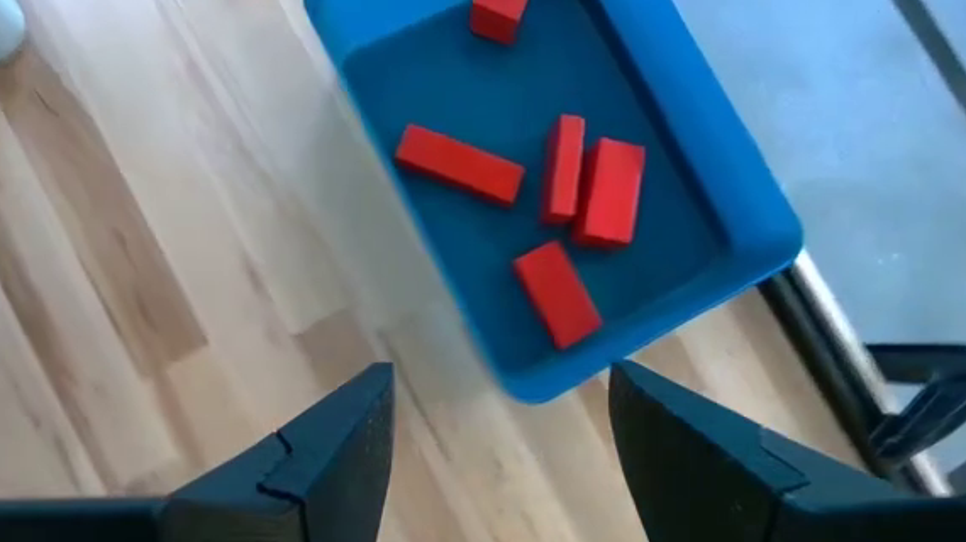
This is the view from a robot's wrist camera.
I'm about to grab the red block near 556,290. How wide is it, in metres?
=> about 0.031 metres
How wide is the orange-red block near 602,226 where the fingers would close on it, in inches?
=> about 1.3 inches
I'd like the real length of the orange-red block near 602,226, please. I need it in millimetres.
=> about 64 millimetres
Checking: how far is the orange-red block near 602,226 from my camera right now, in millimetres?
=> about 327 millimetres
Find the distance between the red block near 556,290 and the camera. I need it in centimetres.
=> about 33.1 centimetres
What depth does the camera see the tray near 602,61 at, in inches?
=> about 14.5 inches
